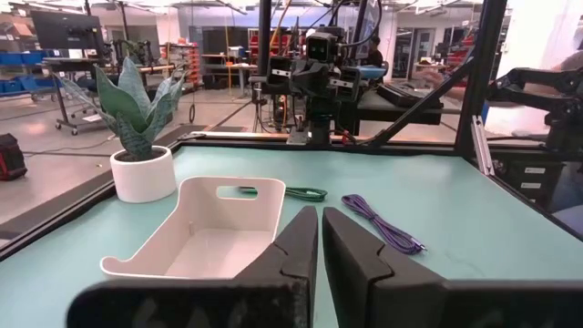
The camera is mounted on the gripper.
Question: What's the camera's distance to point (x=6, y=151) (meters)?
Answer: 2.527 m.

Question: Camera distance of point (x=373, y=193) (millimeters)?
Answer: 582 mm.

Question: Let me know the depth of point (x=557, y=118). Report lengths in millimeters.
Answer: 778 mm.

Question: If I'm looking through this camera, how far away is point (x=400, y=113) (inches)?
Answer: 45.4 in.

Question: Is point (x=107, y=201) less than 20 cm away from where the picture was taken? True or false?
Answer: False.

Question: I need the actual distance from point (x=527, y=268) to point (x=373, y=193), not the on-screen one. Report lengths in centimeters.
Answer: 26.5 cm.

